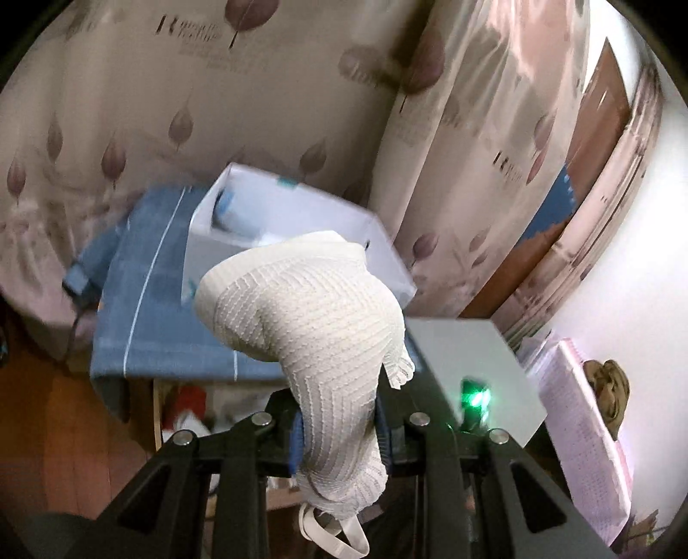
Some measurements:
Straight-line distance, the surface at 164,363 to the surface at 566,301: 201.4 cm.
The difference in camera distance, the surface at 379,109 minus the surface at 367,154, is -9.3 cm.
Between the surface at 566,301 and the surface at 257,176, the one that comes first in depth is the surface at 257,176.
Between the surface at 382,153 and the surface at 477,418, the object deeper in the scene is the surface at 382,153.
